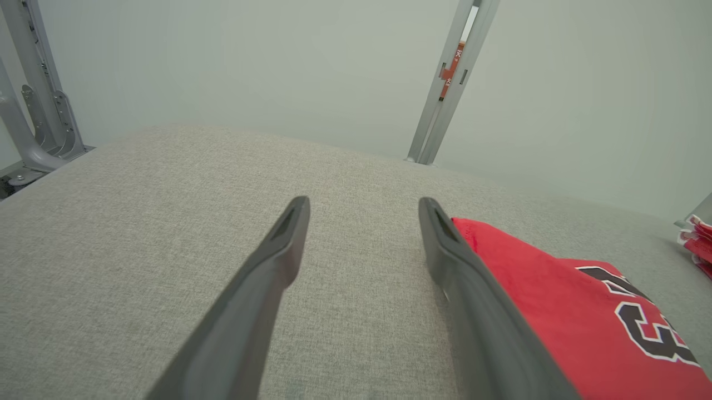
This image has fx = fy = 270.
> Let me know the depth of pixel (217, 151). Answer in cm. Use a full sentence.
The estimated depth of pixel (217, 151) from the camera is 35.8 cm.
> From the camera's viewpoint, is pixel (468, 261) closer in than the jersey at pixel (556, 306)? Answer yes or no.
Yes.
